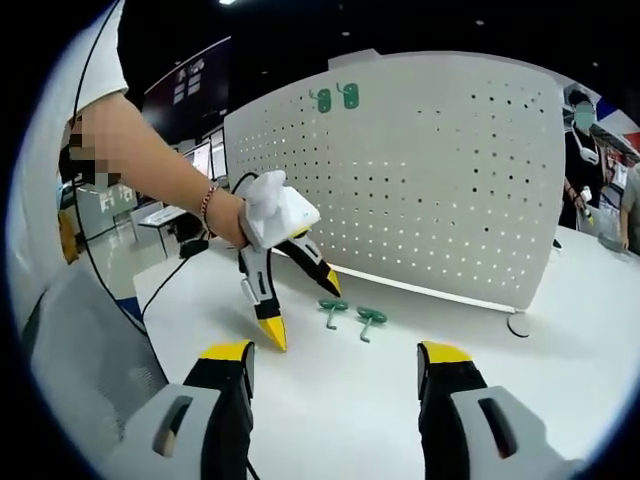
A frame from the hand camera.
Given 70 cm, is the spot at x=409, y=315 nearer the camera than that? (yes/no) yes
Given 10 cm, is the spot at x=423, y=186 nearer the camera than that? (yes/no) no
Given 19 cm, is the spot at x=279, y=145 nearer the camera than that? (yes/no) no
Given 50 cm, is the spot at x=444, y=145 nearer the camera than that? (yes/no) yes
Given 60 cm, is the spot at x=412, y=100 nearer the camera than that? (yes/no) yes
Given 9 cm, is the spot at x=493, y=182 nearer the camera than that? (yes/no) no
